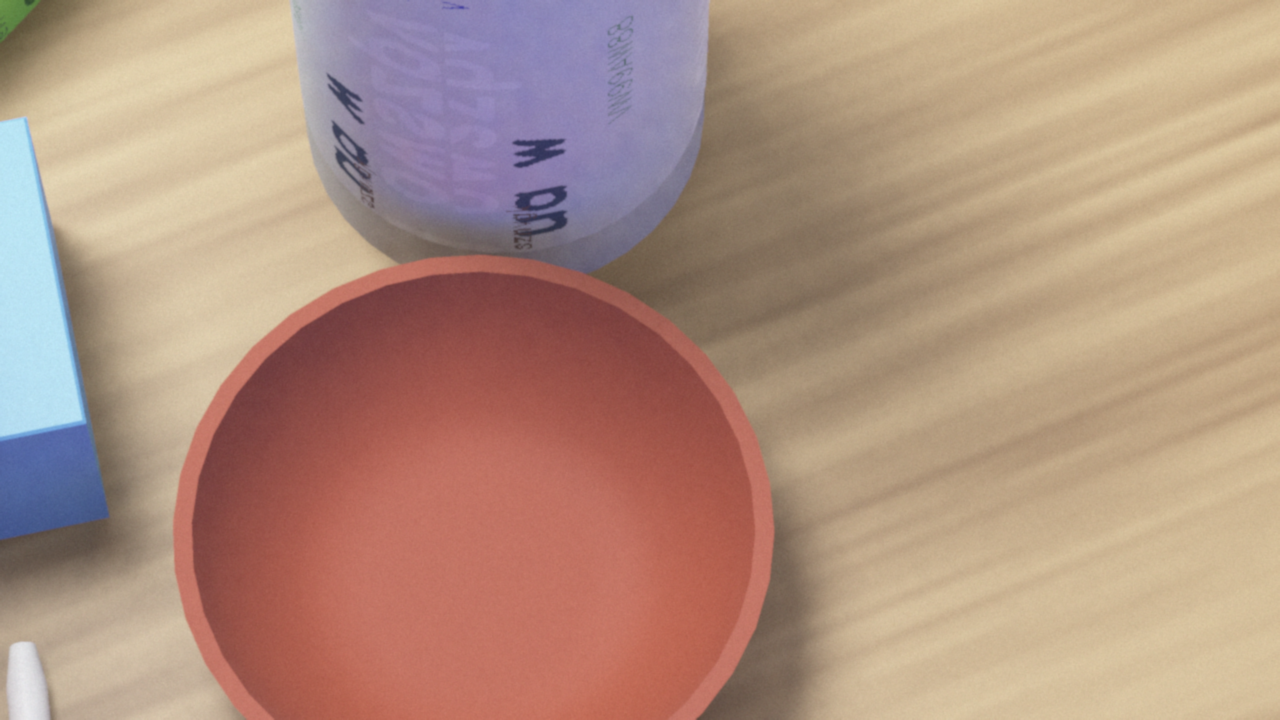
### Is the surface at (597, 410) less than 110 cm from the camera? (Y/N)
Y

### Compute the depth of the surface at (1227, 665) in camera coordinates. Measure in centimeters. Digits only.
79.5

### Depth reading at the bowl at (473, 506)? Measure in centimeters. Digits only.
80.1

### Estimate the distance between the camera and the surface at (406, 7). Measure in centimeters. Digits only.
73.4

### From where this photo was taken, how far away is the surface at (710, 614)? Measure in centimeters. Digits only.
77.9

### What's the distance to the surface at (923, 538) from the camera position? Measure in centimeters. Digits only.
80.3

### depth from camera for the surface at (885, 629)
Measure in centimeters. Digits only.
79.7

